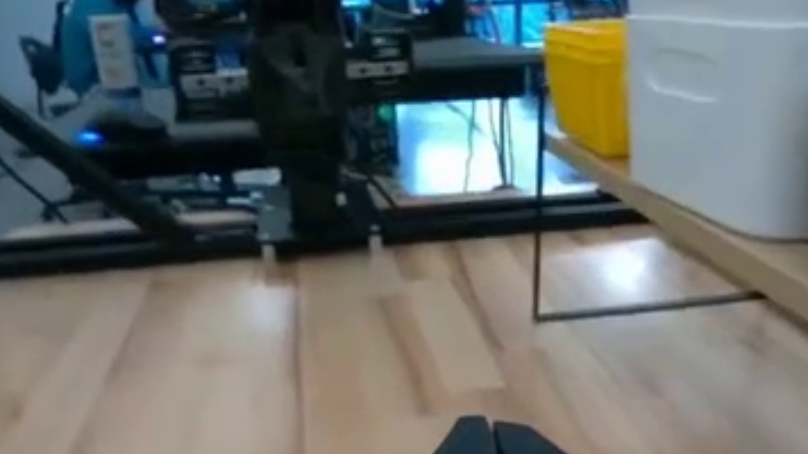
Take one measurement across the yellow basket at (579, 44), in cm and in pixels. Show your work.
Actual span ≈ 7.6 cm
Edge pixels: (583, 20), (589, 147)
Span in the image = √((589 − 583)² + (147 − 20)²) = 127 px
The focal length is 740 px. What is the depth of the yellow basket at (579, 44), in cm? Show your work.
Depth = focal length × actual span / span in the image = 740 × 7.6 / 127 = 44.3 cm
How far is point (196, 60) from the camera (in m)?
0.56
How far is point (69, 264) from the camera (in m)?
0.71
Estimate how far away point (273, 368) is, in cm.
51.2
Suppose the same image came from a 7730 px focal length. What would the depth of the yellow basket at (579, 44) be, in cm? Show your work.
Depth = focal length × actual span / span in the image = 7730 × 7.6 / 127 = 462.6 cm
